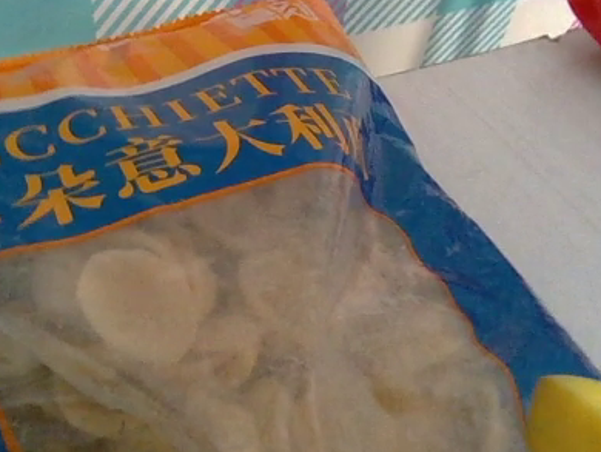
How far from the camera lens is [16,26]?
30.5 centimetres

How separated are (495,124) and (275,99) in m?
0.123

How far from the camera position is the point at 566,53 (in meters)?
0.270

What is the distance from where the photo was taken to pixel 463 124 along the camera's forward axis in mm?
231

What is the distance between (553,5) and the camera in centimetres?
53.6

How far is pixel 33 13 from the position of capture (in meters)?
0.305

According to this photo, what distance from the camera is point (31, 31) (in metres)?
0.312

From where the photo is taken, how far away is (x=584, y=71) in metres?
0.262

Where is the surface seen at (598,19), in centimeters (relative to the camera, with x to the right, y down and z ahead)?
(12.2, -8.5, 25.4)

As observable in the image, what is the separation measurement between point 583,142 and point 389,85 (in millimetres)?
74

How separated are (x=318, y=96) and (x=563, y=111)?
0.141 metres

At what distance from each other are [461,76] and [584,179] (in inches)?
2.54

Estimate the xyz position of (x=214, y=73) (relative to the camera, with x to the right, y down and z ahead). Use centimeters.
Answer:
(-2.1, -3.8, 14.8)

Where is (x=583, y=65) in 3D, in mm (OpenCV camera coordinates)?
(120, -69, 265)

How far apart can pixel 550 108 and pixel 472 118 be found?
0.113ft

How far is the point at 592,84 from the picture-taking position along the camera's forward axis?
0.256 meters

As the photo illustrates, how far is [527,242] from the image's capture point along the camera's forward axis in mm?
196
